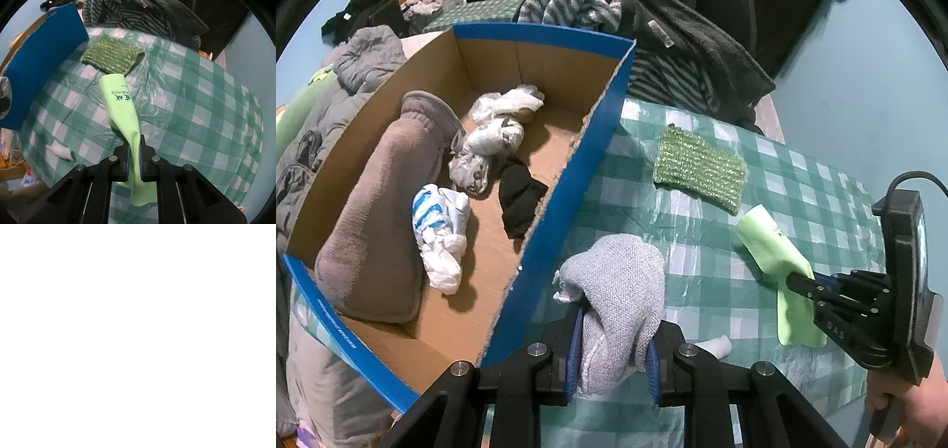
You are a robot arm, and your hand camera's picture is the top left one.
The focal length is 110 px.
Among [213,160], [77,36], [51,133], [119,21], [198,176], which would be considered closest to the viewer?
[198,176]

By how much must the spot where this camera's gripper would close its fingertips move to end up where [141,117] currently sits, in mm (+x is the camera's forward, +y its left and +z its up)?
(20, -10, 28)

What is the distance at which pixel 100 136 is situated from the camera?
0.145 m

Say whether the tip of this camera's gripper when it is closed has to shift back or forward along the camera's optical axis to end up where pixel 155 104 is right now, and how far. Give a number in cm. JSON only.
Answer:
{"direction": "forward", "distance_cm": 2.4}

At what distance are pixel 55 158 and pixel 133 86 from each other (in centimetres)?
18.4

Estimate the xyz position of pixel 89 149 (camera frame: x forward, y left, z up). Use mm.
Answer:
(140, 65, -56)

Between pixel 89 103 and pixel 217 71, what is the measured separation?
0.860 ft

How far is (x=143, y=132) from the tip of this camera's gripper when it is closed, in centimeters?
2.1

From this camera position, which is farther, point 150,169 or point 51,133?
point 51,133

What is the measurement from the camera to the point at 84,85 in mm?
166

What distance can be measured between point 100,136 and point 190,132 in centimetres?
13.1

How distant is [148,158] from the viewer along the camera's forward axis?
0.082 metres

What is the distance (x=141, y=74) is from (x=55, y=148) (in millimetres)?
188

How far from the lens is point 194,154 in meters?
0.132

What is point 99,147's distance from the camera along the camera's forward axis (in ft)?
0.462

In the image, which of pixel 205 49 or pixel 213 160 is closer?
pixel 213 160

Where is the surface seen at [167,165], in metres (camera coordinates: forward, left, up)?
(0.068, -0.025, -0.040)

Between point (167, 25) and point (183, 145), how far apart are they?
0.394m

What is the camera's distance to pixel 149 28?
0.330 m

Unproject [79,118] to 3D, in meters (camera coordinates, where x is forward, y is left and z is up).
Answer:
(0.152, 0.085, -0.011)

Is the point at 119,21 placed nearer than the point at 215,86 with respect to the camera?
No

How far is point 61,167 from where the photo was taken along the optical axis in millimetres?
132

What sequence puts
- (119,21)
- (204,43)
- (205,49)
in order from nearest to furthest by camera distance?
1. (119,21)
2. (204,43)
3. (205,49)

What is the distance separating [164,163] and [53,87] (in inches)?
9.15

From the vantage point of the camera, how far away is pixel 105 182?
53mm

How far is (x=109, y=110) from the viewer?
11.0cm

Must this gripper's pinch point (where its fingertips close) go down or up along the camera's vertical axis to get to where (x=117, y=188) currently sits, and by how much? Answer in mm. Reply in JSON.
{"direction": "down", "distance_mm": 76}
